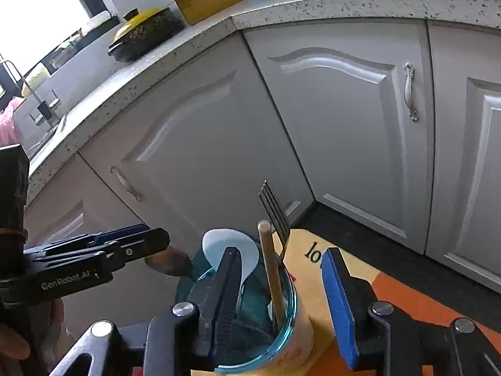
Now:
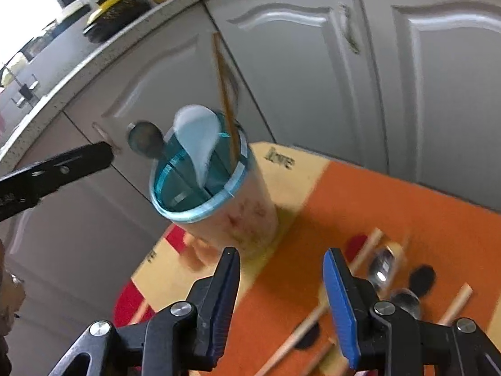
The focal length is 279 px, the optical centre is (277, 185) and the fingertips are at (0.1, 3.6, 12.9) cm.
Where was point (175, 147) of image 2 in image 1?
[204, 264]
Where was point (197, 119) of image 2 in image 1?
[229, 239]
